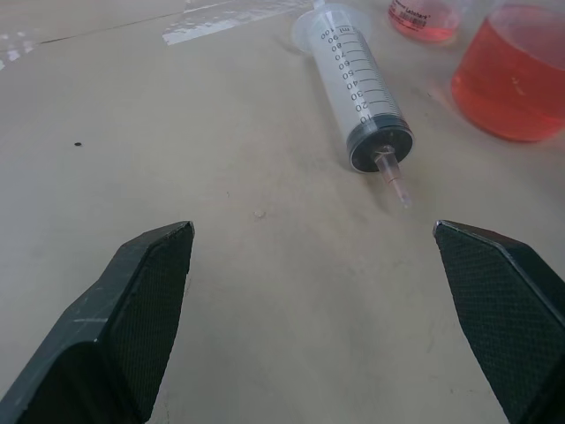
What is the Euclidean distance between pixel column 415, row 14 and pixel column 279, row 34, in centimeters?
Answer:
10.9 centimeters
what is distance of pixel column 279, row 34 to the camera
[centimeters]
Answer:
26.4 centimeters
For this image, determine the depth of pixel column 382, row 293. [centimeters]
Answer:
14.9 centimeters
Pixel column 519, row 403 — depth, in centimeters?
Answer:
6.3 centimeters
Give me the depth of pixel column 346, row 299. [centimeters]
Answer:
14.6 centimeters
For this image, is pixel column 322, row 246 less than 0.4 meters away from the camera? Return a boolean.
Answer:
true
